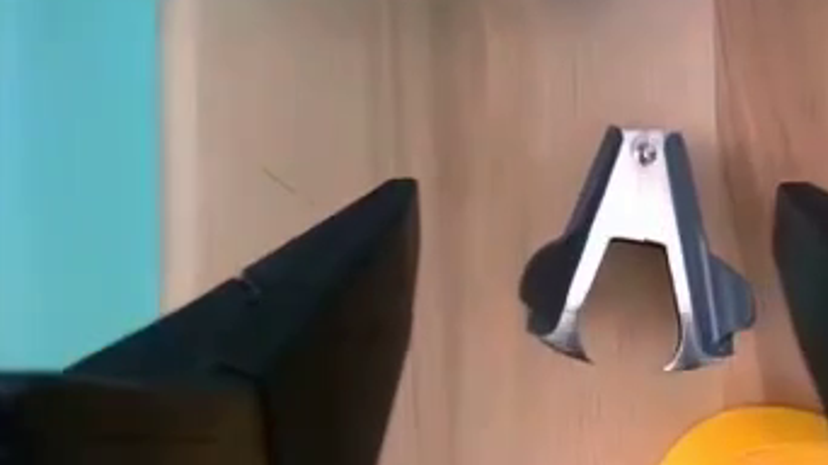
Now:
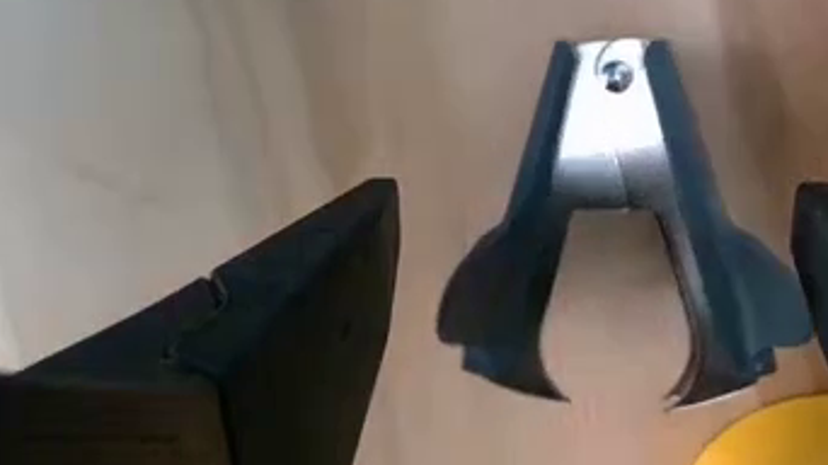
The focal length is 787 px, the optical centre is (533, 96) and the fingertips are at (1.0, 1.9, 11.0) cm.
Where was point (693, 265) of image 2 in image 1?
[684, 278]
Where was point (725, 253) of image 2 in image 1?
[705, 272]
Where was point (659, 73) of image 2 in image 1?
[673, 153]
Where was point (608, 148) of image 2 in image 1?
[635, 199]
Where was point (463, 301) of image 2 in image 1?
[535, 279]
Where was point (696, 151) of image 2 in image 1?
[693, 206]
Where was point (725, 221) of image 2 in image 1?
[707, 252]
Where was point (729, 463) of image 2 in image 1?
[703, 442]
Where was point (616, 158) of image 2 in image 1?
[639, 206]
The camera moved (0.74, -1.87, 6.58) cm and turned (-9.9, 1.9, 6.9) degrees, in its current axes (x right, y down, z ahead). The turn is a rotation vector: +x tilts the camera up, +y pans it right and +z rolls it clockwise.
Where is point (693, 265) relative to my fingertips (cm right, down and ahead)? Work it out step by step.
In image 1: (684, 278)
Lens distortion: small
Without the rotation = (684, 278) rotated by (9.9, -1.9, -6.9) degrees = (666, 121)
Parallax in y = 121 - 265 = -144 px
Pixels from centre = 121 - 96 = 25 px
Depth = (focal length × move down - pixels from centre × move ahead) / parallax = (787 × (-1.87) - 25 × 6.58) / (-144) = (-1471.69 - 164.5) / (-144) = -1636.19 / (-144) = 11.4 cm
Right of the camera = (x - centre x) × depth / focal length = (693 - 533) × 11.4 / 787 = 2.3 cm
Down from the camera = (y - centre y) × depth / focal length = (265 - 96) × 11.4 / 787 = 2.4 cm
Offset = (right, down, depth) - fingertips = (2.3, 2.4, 11.4) - (1.0, 1.9, 11.0) = (1.3, 0.5, 0.4) cm
Would closing now pinch that exact spot? yes
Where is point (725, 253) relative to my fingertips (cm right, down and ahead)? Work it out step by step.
In image 1: (705, 272)
Lens distortion: small
Without the rotation = (705, 272) rotated by (9.9, -1.9, -6.9) degrees = (686, 113)
Parallax in y = 113 - 253 = -140 px
Pixels from centre = 113 - 96 = 17 px
Depth = (focal length × move down - pixels from centre × move ahead) / parallax = (787 × (-1.87) - 17 × 6.58) / (-140) = (-1471.69 - 111.86) / (-140) = -1583.55 / (-140) = 11.3 cm
Right of the camera = (x - centre x) × depth / focal length = (725 - 533) × 11.3 / 787 = 2.8 cm
Down from the camera = (y - centre y) × depth / focal length = (253 - 96) × 11.3 / 787 = 2.3 cm
Offset = (right, down, depth) - fingertips = (2.8, 2.3, 11.3) - (1.0, 1.9, 11.0) = (1.8, 0.4, 0.3) cm
Would closing now pinch that exact spot? yes
